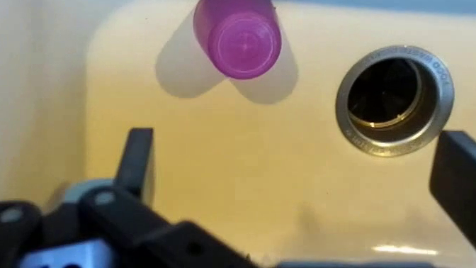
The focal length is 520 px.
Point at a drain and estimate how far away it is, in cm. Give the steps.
Pixel: (396, 93)
Edges: (337, 120), (451, 82)
Span in pixels = √((451 - 337)² + (120 - 82)²) = 120 px
Physical span ≈ 11.3 cm
Depth = focal length × physical span / span in pixels = 520 × 11.3 / 120 = 49.0 cm
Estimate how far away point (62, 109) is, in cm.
48.8
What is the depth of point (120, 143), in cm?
51.2
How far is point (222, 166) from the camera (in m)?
0.528
